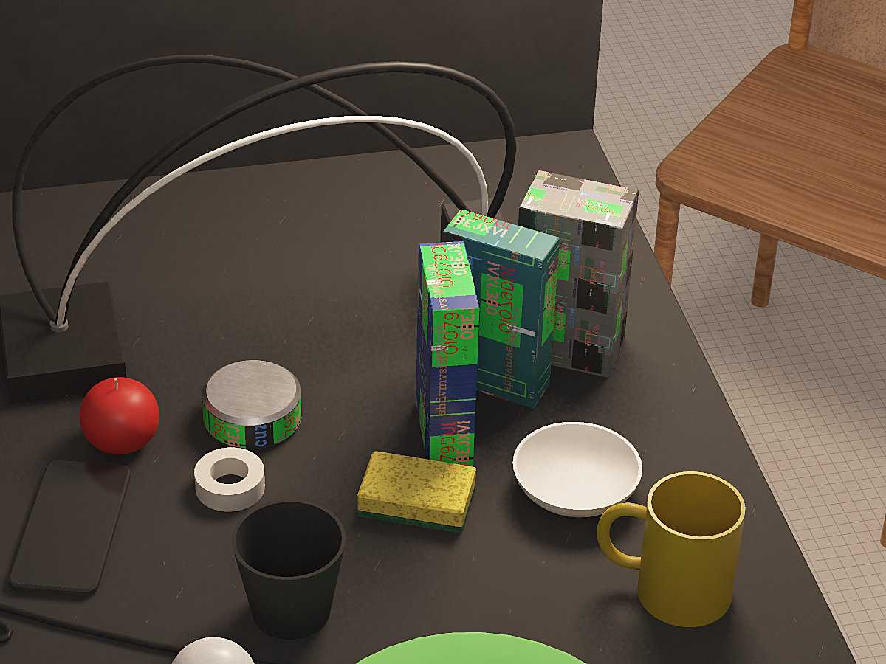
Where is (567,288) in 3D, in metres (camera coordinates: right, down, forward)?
(0.108, -0.038, 1.835)

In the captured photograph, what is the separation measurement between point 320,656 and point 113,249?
0.559 metres

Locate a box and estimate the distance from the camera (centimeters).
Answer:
(586, 265), 181.3 centimeters

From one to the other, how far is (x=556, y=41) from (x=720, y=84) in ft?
5.441

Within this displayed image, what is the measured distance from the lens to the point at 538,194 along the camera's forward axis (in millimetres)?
1813

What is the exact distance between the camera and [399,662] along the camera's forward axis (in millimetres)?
1593

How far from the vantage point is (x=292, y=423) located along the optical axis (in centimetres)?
180.2

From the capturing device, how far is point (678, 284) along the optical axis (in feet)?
10.845

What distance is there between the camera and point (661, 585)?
1633 mm

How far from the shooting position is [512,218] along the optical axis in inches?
81.40

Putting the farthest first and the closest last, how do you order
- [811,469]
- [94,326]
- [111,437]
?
[811,469]
[94,326]
[111,437]

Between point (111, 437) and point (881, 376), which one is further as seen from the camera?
point (881, 376)

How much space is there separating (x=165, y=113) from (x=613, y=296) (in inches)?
21.35

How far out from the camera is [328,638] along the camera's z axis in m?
1.634

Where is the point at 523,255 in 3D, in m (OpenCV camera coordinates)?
(0.067, -0.063, 1.750)

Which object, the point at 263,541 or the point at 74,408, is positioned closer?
the point at 263,541

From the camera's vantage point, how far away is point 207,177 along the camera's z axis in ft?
6.923

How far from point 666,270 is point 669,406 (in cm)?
97.8

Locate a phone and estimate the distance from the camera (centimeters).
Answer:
(70, 528), 170.9 centimeters
